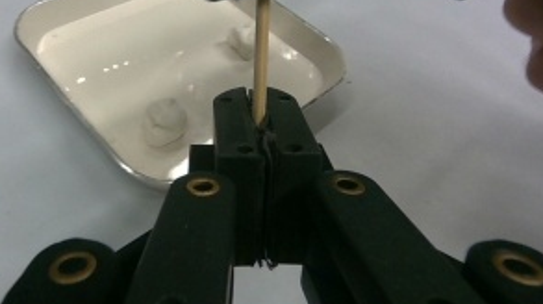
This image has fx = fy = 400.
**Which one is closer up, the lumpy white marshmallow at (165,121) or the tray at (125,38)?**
the lumpy white marshmallow

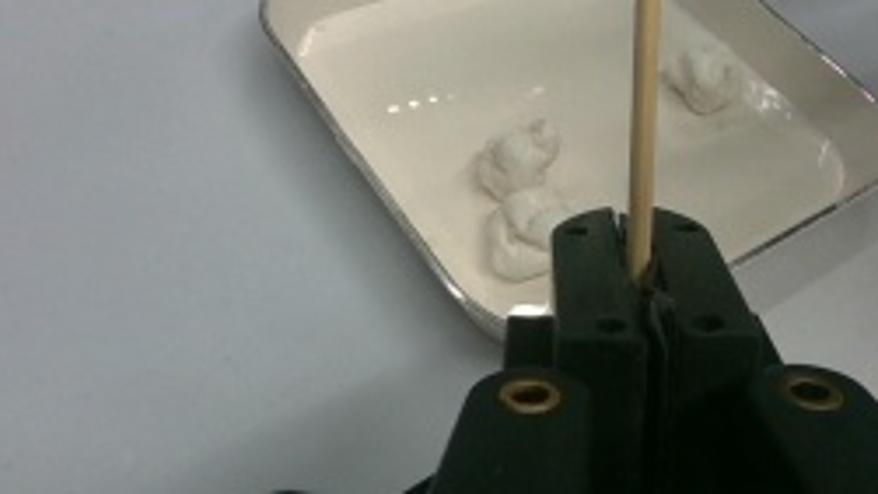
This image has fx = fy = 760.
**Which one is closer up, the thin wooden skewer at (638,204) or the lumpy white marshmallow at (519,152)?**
the thin wooden skewer

